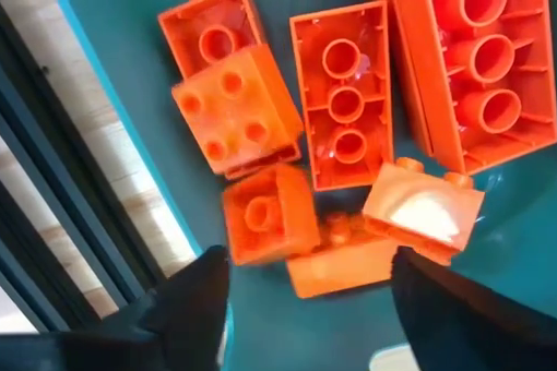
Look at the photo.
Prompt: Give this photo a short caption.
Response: Gripper above orange toy bricks

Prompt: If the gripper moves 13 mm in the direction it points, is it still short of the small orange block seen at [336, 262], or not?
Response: Yes.

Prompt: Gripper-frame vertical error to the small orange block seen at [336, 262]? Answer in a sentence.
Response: From the hand camera's perspective, the small orange block seen at [336, 262] is offset from the gripper centerline by 17 mm down.

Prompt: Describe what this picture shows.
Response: Several orange toy building bricks lie in a pile on a teal surface, with the dark fingers of a gripper reaching in at the bottom edge.

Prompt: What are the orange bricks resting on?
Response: The orange bricks are resting on a teal surface.

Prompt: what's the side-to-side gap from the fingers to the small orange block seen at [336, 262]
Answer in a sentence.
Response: The lateral move that lines the hand up with the small orange block seen at [336, 262] is 13 mm to the right.

